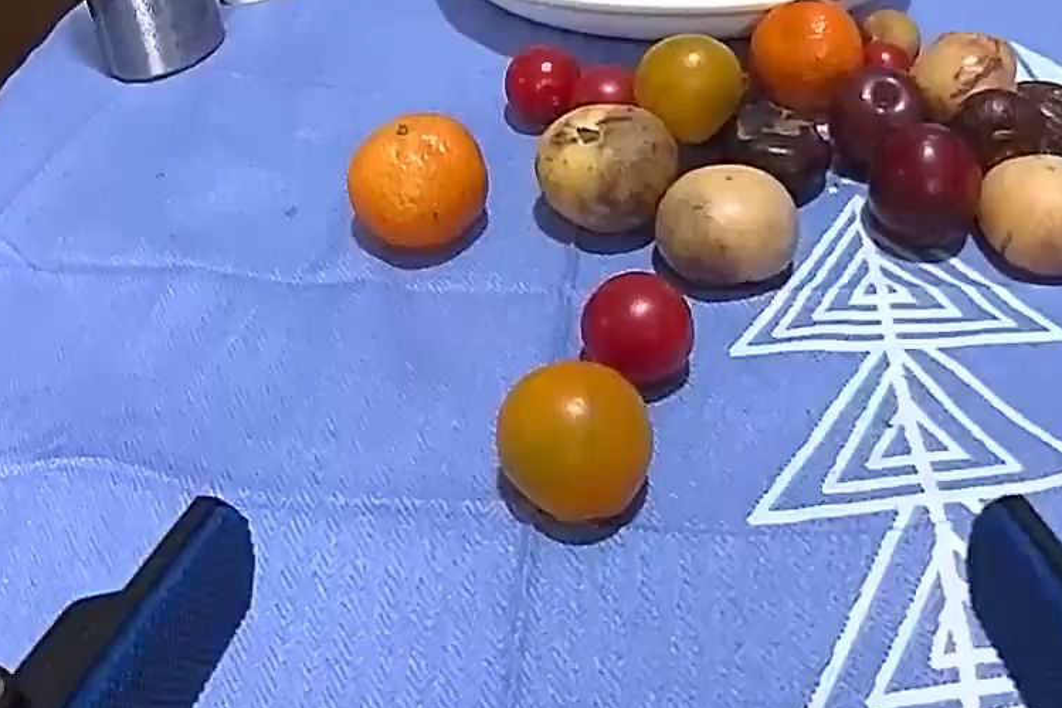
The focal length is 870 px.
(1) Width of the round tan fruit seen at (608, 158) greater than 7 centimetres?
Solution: no
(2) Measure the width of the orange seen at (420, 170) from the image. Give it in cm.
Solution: Roughly 4.5 centimetres.
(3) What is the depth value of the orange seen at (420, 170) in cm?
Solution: I'd estimate 27.1 centimetres.
